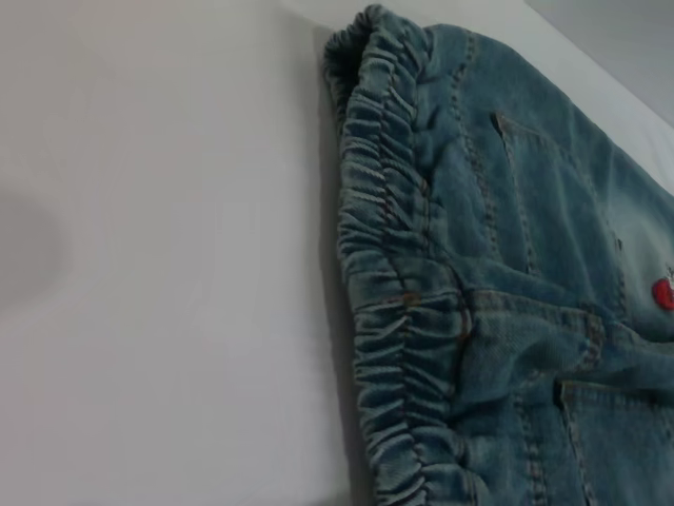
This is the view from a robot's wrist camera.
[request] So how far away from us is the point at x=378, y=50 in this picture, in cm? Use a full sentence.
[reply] The point at x=378, y=50 is at a depth of 27.8 centimeters.
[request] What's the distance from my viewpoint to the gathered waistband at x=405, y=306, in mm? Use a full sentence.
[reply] In camera coordinates, the gathered waistband at x=405, y=306 has a depth of 241 millimeters.
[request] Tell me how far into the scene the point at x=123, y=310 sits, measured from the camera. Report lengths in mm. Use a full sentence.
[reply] Along the camera's viewing axis, the point at x=123, y=310 is 192 millimeters out.
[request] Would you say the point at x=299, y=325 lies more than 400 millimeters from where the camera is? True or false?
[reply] False
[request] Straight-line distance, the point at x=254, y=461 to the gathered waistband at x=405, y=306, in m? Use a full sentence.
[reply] Taking depth into account, the point at x=254, y=461 and the gathered waistband at x=405, y=306 are 0.079 meters apart.
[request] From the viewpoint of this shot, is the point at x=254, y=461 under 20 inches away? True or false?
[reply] True
